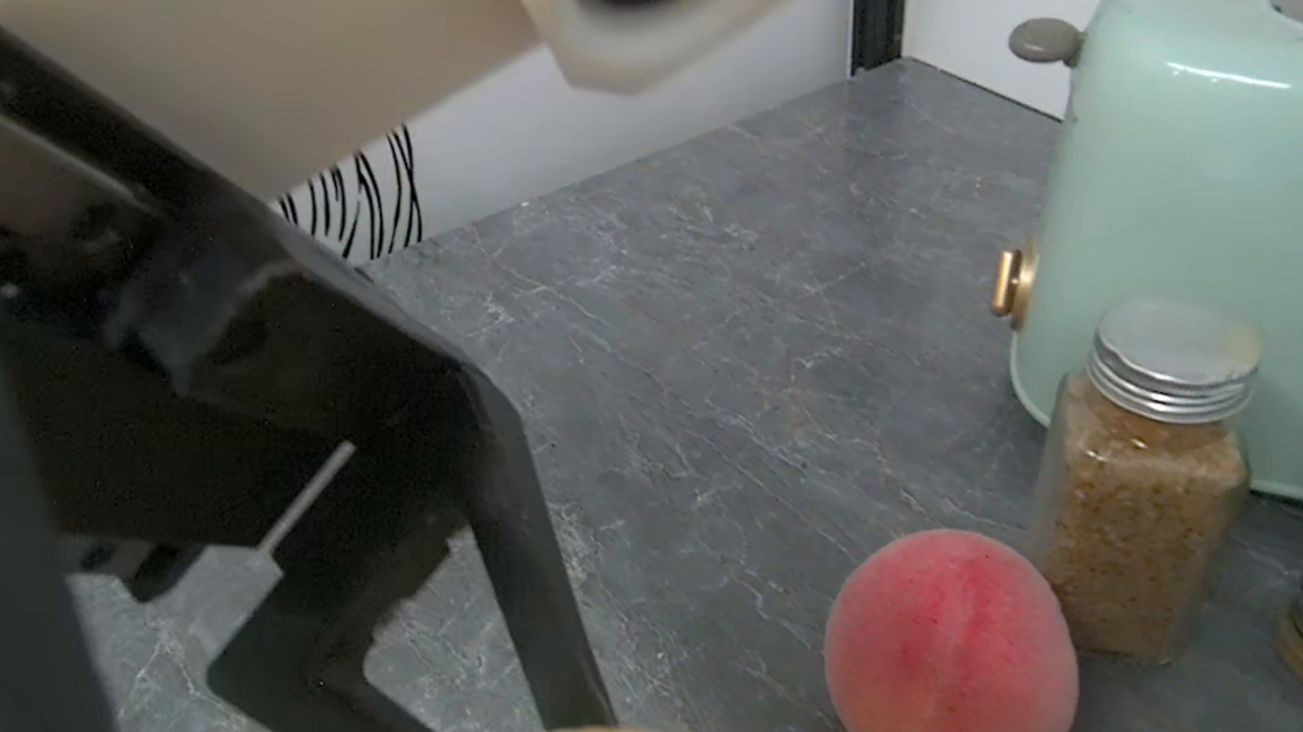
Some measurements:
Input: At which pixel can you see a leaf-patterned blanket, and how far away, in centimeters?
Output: I can't tell, because I don't see any leaf-patterned blanket.
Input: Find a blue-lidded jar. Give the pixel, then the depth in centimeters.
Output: I don't see any blue-lidded jar in this image.
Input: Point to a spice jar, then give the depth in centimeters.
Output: <1136, 491>, 28 cm
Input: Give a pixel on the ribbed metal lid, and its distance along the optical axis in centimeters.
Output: <1172, 354>, 26 cm
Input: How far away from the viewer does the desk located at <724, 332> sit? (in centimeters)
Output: 50 cm.
